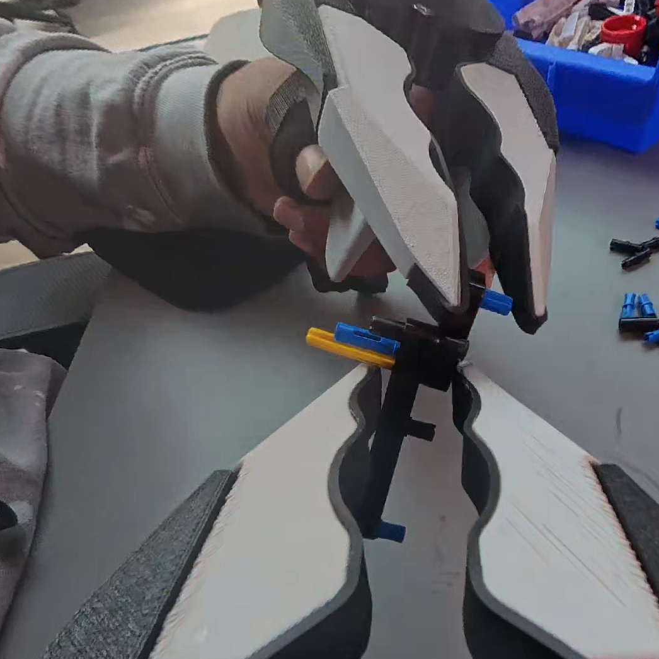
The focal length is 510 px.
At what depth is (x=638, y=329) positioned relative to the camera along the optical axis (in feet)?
0.707

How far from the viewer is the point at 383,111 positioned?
137 millimetres

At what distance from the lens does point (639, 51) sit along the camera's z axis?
0.372 m

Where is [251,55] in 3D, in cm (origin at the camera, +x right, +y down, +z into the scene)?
(-6.6, -25.6, 56.7)

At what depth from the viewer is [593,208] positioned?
0.939 feet

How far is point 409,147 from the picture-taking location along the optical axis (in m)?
0.130

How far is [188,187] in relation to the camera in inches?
11.42

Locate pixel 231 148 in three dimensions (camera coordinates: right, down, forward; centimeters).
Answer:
(-4.0, -7.8, 25.8)

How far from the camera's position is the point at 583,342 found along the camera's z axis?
0.224 metres

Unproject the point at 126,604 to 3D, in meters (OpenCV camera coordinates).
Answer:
(-0.027, 0.038, 0.070)

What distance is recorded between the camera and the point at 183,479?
237mm

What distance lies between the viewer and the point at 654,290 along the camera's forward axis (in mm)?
233
